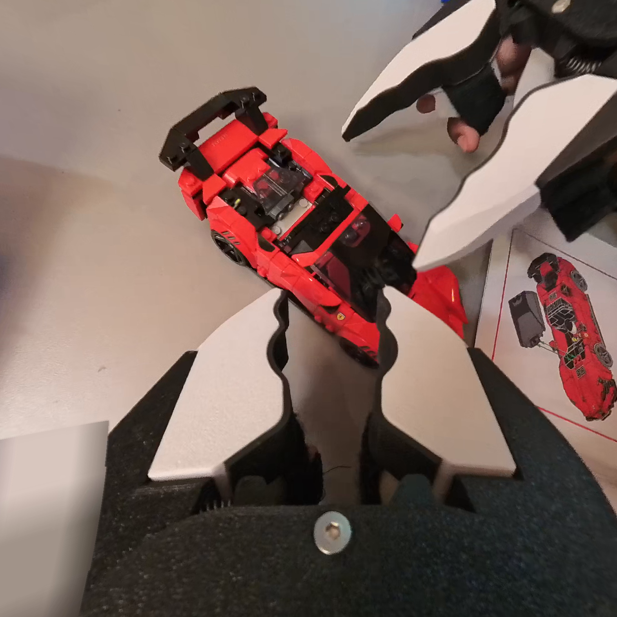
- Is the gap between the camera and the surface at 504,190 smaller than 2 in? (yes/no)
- no
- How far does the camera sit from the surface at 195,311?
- 6.8 in
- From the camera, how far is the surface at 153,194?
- 7.4 in
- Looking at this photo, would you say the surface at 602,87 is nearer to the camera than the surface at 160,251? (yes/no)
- yes
